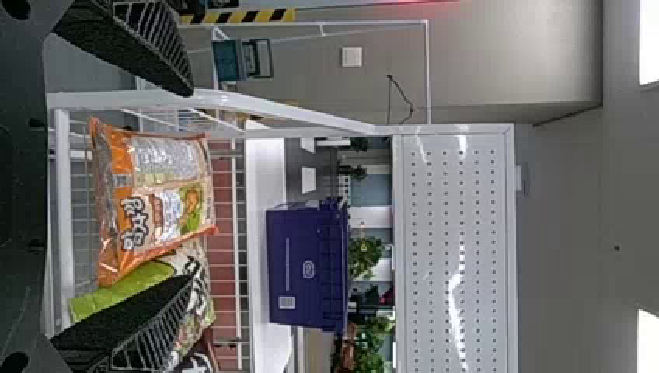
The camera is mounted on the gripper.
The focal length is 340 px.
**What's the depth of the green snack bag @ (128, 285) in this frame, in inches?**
14.6 in.

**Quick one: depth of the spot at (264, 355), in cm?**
136.5 cm.

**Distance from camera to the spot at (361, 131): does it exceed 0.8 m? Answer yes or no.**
No.

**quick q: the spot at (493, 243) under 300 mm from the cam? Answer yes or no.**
No.

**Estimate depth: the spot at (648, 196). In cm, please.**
171.0 cm.

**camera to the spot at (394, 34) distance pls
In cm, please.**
213.3 cm.

